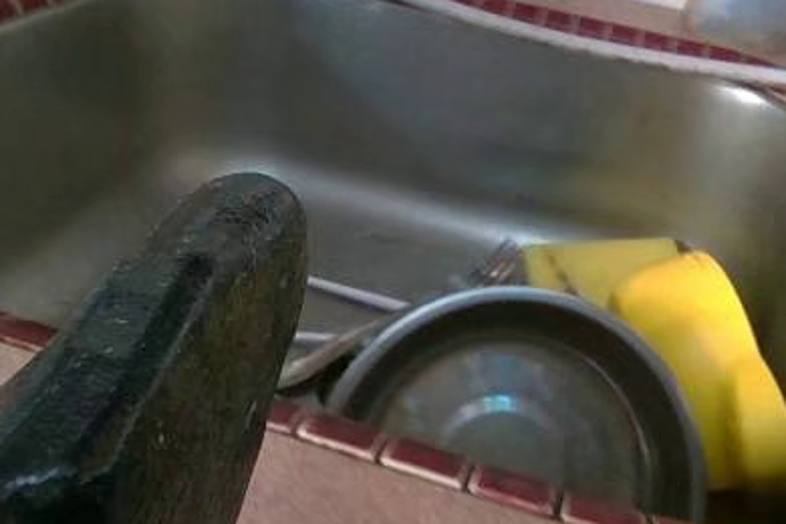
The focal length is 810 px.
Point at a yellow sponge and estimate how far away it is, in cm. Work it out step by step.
Location: (682, 301)
Endpoints: (654, 265), (775, 483)
Size in the image = sqrt((775 - 654)^2 + (483 - 265)^2) = 249 px
Physical size ≈ 10.3 cm
Depth = focal length * physical size / size in the image = 810 * 10.3 / 249 = 33.5 cm
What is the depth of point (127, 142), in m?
0.466
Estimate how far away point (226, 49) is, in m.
0.491
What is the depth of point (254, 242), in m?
0.083
